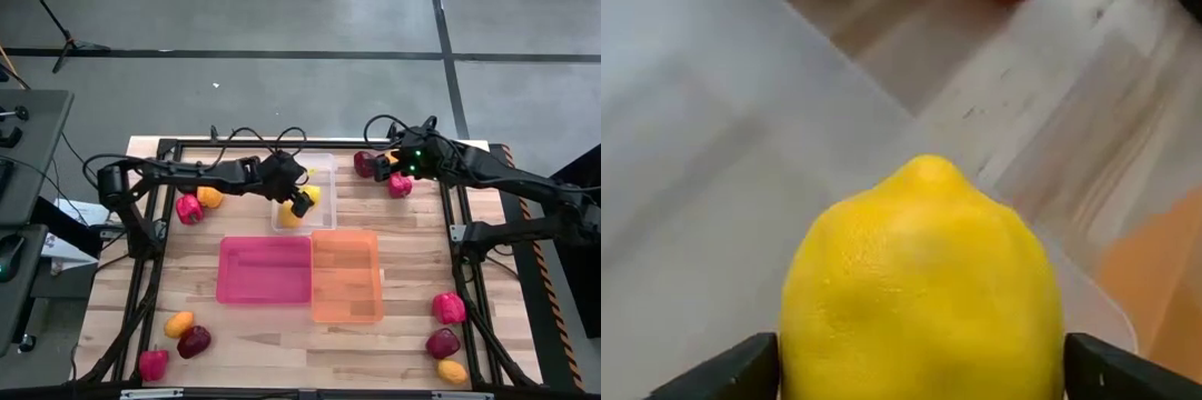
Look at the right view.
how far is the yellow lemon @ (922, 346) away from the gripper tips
The gap is 2.1 centimetres.
